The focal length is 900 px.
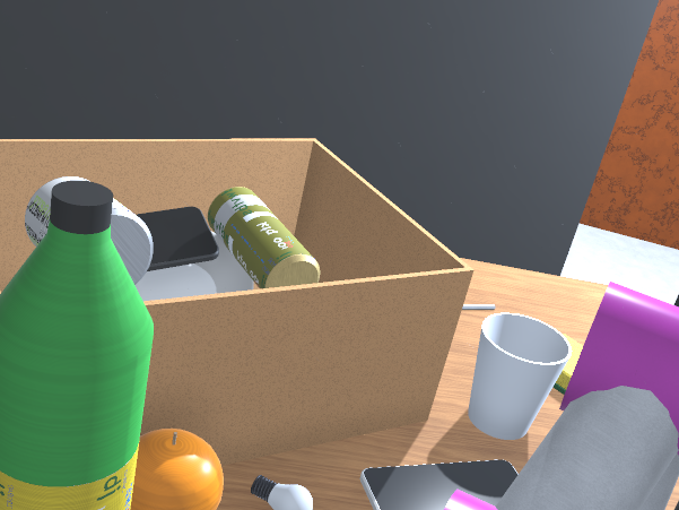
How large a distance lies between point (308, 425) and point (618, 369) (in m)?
0.40

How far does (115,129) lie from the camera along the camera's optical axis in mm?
1427

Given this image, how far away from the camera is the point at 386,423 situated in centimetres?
85.2

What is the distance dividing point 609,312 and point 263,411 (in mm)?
381

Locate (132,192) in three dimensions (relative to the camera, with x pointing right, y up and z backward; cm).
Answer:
(-21.2, 6.4, -93.5)

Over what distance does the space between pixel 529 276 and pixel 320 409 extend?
1.699ft

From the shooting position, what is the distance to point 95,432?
1.598 feet

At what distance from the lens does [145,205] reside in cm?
94.9

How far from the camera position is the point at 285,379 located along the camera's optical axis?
0.75 meters

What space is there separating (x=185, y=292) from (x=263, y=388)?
0.15 meters

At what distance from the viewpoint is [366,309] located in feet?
2.50

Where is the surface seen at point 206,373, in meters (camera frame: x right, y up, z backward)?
(-0.104, -0.092, -0.706)

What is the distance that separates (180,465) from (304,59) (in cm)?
85.6

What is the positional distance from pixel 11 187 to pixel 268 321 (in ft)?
1.05

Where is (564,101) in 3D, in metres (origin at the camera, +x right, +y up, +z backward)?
(0.353, 0.241, -1.408)

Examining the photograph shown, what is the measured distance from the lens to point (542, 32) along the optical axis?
1.36m

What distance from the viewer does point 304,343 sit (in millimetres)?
744

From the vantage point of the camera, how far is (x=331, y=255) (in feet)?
3.28
